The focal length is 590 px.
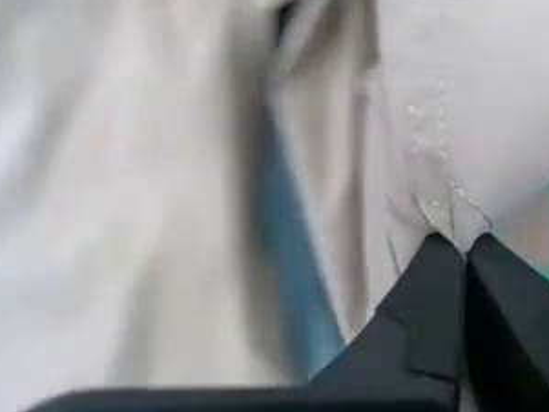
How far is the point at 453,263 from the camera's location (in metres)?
0.088

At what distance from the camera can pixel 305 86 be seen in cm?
27.7

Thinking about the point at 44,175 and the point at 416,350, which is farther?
the point at 44,175

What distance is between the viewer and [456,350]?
0.064m

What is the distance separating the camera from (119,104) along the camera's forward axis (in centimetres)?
28.8

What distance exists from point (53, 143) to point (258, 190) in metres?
0.096

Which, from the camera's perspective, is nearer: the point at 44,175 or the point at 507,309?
the point at 507,309

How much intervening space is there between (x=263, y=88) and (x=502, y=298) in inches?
8.65

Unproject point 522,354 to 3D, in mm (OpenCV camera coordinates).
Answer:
(28, 17, 64)

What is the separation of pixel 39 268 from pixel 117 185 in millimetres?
53

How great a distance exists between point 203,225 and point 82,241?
5.6 cm

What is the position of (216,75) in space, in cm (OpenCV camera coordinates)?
(-2.5, -6.0, 27.8)

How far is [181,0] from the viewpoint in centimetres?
27.9

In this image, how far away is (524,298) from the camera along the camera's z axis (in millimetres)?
74

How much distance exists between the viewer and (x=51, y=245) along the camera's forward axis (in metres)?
0.298

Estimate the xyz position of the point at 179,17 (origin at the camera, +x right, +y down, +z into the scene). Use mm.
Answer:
(-42, -87, 279)

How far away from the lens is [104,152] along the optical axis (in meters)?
0.292

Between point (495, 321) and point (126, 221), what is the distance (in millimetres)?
236

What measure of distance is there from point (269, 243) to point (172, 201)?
48mm

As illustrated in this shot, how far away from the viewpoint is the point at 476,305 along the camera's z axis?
0.271 feet

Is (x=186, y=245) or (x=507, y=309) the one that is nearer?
(x=507, y=309)
